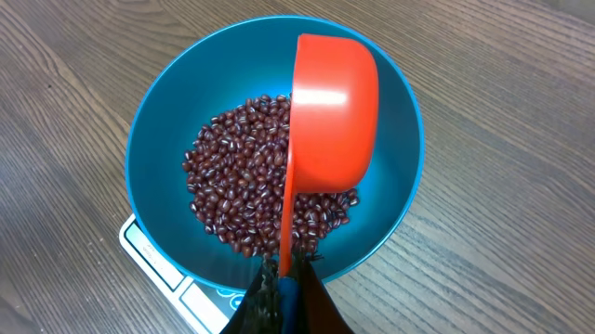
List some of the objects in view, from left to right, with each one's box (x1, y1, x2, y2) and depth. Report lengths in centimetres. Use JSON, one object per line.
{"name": "white kitchen scale", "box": [119, 214, 244, 334], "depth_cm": 22.2}
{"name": "blue bowl", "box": [126, 16, 424, 290], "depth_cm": 21.9}

